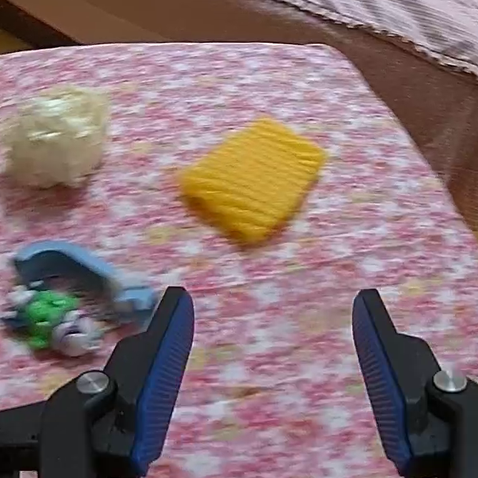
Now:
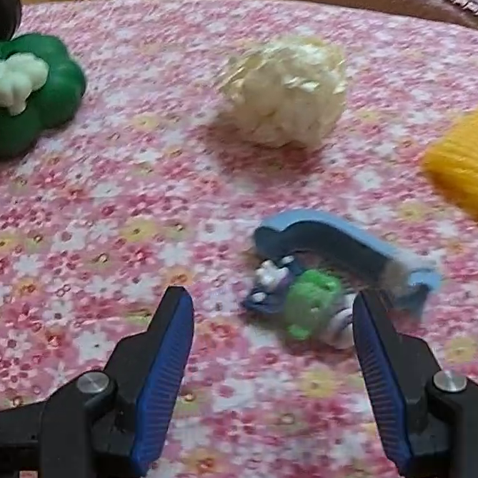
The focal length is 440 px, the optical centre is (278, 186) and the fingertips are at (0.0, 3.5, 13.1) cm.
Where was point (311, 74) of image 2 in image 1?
[51, 125]
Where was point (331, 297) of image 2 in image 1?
[56, 312]
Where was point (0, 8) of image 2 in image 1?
out of view
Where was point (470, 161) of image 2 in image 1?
[217, 182]
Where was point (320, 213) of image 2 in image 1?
[60, 244]
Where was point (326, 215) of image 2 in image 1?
[64, 244]
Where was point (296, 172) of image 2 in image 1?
[63, 208]
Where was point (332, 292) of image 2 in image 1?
[58, 308]
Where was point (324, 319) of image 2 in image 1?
[50, 331]
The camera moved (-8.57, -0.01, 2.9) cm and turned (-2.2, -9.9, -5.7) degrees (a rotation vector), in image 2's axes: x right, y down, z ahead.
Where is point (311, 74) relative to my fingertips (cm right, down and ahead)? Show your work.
Match in image 1: (51, 125)
Lens distortion: too large to triangulate
Estimated depth ≈ 17.9 cm
Right of the camera = (x − centre x) × depth ÷ focal length = (311 − 278) × 17.9 ÷ 440 = 1.3 cm
Down from the camera = (y − centre y) × depth ÷ focal length = (74 − 186) × 17.9 ÷ 440 = -4.6 cm
Offset = (right, down, depth) − fingertips = (1.3, -4.6, 17.9) − (0.0, 3.5, 13.1) = (1.3, -8.1, 4.8) cm
Between the fingers? no
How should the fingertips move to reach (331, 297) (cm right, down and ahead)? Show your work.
Match in image 1: (56, 312)
Lens distortion: too large to triangulate
Estimated depth ≈ 14.6 cm
Right of the camera = (x − centre x) × depth ÷ focal length = (331 − 278) × 14.6 ÷ 440 = 1.8 cm
Down from the camera = (y − centre y) × depth ÷ focal length = (297 − 186) × 14.6 ÷ 440 = 3.7 cm
Offset = (right, down, depth) − fingertips = (1.8, 3.7, 14.6) − (0.0, 3.5, 13.1) = (1.8, 0.2, 1.5) cm
Between the fingers? maybe
